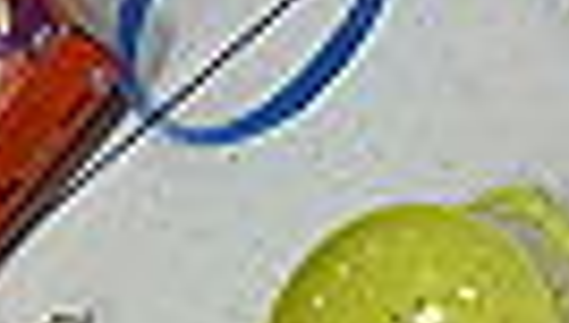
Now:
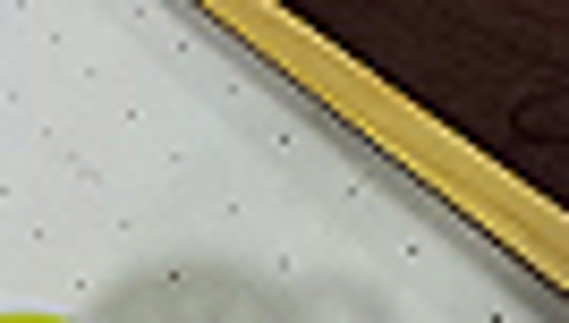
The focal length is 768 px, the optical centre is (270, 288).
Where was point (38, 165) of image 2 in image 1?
[430, 76]
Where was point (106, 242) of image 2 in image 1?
[473, 140]
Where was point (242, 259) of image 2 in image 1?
out of view
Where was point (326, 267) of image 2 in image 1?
out of view
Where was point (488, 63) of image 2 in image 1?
out of view
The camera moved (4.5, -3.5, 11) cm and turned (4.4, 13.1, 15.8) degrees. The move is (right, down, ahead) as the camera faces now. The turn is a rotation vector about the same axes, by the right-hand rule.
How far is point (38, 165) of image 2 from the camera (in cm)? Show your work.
Match in image 1: (430, 76)
Lens distortion: small
With the camera's turn undone = (430, 76) rotated by (-4.4, -13.1, -15.8) degrees = (199, 130)
Disparity in x = 199 - 38 = 161 px
Pixels from centre = 199 - 270 = -71 px
Depth = (focal length * move right - pixels from centre * move ahead) / disparity = (768 * 4.5 - (-71) * 11) / 161 = (3456 - (-781)) / 161 = 4237 / 161 = 26.3 cm
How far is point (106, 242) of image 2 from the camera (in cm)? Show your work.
Match in image 1: (473, 140)
Lens distortion: small
With the camera's turn undone = (473, 140) rotated by (-4.4, -13.1, -15.8) degrees = (256, 179)
Disparity in x = 256 - 106 = 150 px
Pixels from centre = 256 - 270 = -14 px
Depth = (focal length * move right - pixels from centre * move ahead) / disparity = (768 * 4.5 - (-14) * 11) / 150 = (3456 - (-154)) / 150 = 3610 / 150 = 24.1 cm
